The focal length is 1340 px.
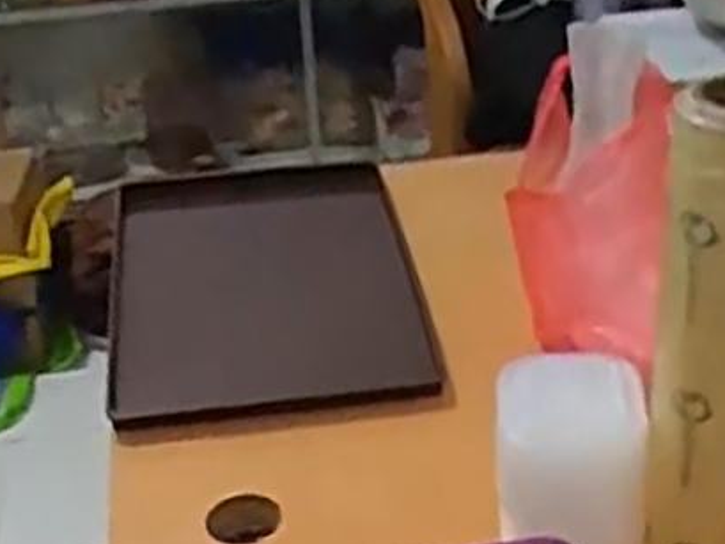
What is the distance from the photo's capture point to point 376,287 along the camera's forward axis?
139.5 cm

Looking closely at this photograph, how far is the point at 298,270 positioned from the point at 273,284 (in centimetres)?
3.0

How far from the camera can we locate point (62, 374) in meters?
2.254

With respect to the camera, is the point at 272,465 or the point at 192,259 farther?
the point at 192,259

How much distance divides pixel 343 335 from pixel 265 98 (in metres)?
1.337

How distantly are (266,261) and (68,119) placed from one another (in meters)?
1.437

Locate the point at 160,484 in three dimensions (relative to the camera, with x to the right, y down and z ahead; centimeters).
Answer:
(-14.0, 14.7, 92.3)

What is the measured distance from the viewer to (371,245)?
1337 millimetres

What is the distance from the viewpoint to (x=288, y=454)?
0.941 meters

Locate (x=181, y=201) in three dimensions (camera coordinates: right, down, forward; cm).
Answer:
(-17.0, -6.6, 126.2)

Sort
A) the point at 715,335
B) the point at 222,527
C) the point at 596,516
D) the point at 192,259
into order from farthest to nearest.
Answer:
the point at 192,259
the point at 222,527
the point at 596,516
the point at 715,335

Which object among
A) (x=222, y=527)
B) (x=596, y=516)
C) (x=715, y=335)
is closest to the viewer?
(x=715, y=335)

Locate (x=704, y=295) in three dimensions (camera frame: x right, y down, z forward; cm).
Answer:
(16.7, 1.1, 65.3)

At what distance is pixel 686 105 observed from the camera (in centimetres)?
62.7

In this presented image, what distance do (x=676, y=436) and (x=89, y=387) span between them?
164.3cm

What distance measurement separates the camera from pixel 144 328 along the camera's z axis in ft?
4.538

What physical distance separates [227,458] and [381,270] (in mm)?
465

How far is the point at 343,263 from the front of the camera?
136.0cm

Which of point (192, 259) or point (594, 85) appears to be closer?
point (594, 85)

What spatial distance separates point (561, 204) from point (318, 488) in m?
0.261

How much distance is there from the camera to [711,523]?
2.402ft

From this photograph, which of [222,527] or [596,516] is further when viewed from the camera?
[222,527]

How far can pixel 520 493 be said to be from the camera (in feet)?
2.333
